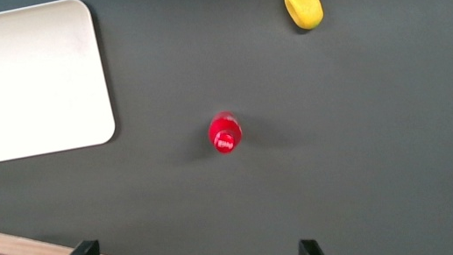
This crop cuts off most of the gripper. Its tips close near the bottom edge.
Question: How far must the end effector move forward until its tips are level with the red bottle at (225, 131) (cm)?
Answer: About 30.8 cm, forward only.

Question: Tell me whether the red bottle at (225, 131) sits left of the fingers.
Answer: no

